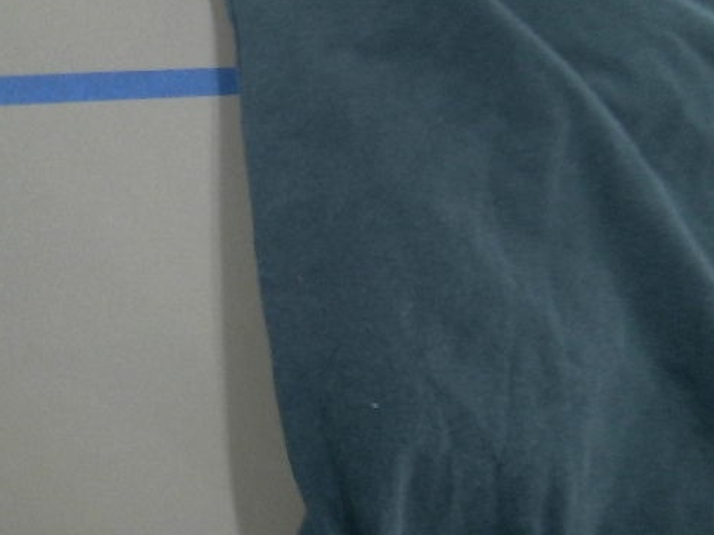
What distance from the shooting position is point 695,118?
23.1 centimetres

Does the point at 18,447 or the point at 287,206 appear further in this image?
the point at 287,206

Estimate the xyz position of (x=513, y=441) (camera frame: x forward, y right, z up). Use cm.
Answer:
(17.9, 4.1, -4.5)

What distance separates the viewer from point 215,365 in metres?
0.18

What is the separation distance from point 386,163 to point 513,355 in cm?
6.7

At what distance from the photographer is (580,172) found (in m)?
0.21

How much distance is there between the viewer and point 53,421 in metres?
0.17

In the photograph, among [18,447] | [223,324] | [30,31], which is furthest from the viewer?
[30,31]

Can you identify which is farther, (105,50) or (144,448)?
(105,50)

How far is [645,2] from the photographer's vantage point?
24.4cm

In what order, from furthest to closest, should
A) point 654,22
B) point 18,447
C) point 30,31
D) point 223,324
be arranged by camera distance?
point 654,22, point 30,31, point 223,324, point 18,447

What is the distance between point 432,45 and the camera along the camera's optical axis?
0.22 meters

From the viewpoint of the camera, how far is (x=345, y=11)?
0.23 metres

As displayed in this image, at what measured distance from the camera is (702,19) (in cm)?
24.5

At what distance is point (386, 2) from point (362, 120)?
0.152 feet

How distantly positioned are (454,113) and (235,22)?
2.94 inches

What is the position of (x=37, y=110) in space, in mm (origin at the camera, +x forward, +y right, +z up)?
(197, -92, 46)

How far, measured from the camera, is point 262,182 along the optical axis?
0.20m

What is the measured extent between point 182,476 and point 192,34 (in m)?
0.14

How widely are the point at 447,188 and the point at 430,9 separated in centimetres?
6.4

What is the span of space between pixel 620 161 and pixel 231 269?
4.85 inches

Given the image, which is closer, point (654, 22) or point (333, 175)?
point (333, 175)

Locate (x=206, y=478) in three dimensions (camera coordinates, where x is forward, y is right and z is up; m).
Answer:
(0.169, -0.038, -0.053)
